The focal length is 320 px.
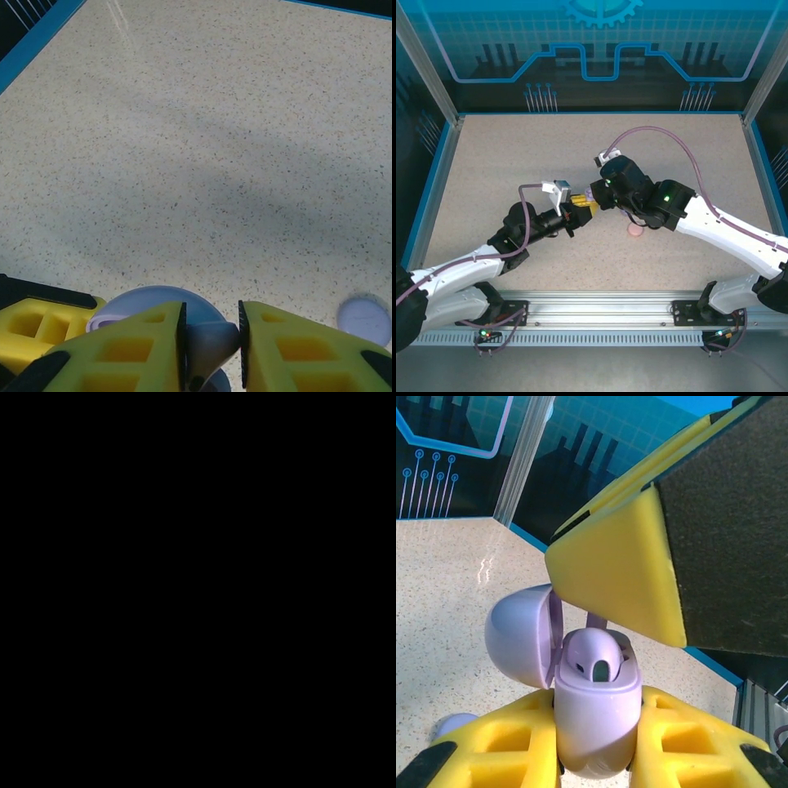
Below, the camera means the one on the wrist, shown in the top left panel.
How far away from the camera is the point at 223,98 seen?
46.8 centimetres

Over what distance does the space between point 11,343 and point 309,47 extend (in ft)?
1.710

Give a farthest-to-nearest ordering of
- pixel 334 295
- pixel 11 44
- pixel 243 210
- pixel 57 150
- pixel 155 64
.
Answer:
pixel 11 44 > pixel 155 64 > pixel 57 150 > pixel 243 210 > pixel 334 295

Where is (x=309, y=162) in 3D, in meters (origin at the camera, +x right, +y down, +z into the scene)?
(0.143, -0.043, 0.399)

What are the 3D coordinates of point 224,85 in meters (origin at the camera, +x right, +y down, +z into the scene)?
(0.043, -0.166, 0.479)

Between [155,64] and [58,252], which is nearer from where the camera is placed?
[58,252]

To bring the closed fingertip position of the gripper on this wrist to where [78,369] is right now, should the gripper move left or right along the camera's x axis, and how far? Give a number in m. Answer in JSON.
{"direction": "left", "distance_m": 0.026}

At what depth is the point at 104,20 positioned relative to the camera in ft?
1.974

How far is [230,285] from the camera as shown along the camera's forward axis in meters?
0.353

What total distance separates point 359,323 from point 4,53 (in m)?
0.734

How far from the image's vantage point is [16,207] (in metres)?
0.454

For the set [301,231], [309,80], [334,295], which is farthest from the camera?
[309,80]

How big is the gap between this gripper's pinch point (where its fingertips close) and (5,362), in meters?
0.076

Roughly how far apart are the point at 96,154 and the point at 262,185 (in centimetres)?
24.2

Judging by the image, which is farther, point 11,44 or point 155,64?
point 11,44

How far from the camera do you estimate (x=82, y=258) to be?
401mm

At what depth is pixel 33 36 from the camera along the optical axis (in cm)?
63.0

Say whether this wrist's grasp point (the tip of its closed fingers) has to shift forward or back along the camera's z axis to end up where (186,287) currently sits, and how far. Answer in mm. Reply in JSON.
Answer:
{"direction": "forward", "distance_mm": 269}

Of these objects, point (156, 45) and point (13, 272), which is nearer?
point (13, 272)

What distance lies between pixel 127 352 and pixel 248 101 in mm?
432

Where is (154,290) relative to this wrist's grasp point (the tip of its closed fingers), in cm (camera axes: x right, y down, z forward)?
(-1.8, -0.4, 1.2)

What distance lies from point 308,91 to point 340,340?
1.443 ft

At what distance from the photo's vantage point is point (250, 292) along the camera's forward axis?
0.345 metres

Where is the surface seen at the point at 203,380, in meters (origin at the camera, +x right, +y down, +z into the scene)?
(0.002, 0.051, 0.087)

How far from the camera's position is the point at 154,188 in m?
0.425

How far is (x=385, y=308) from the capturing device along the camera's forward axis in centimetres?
31.3

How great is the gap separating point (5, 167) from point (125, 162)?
0.635ft
